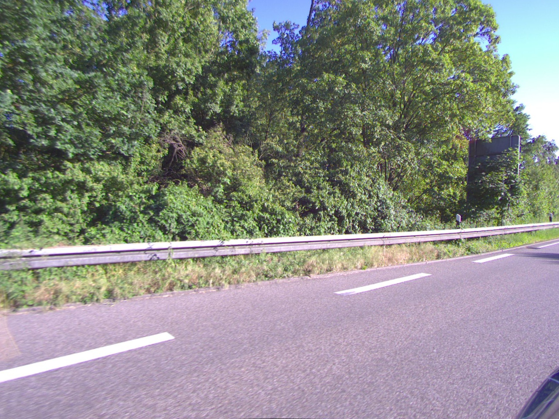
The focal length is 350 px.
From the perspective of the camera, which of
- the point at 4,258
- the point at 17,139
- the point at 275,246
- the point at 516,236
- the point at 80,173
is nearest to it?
the point at 4,258

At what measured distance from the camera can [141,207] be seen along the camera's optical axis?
813 centimetres

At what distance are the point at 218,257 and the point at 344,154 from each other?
7970mm

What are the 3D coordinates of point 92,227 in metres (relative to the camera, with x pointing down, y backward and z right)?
(0.39, -7.79, -4.20)

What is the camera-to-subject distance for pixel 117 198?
856 centimetres

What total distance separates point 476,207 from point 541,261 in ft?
19.8

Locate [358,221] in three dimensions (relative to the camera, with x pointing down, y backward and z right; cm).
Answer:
(43, -1242, 282)

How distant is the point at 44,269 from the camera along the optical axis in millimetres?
5433

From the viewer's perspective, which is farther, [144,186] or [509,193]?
[509,193]

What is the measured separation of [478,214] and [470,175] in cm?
239

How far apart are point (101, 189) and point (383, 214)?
933 cm

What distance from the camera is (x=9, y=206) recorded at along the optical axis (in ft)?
25.9

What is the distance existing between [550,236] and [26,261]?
20.6m

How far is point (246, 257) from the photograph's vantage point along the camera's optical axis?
23.6ft

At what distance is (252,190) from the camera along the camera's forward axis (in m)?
10.3

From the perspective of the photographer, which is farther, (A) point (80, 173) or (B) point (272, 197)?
(B) point (272, 197)

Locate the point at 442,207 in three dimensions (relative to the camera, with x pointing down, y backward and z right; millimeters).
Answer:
(-123, -19181, 9031)

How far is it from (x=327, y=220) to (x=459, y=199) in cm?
995

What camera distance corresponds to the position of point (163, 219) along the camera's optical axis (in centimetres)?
785

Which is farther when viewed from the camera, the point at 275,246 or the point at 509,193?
the point at 509,193

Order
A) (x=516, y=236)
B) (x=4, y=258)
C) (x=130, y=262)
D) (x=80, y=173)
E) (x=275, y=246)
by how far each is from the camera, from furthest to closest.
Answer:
(x=516, y=236), (x=80, y=173), (x=275, y=246), (x=130, y=262), (x=4, y=258)

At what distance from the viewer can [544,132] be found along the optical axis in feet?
160

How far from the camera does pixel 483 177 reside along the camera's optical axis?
1692 centimetres
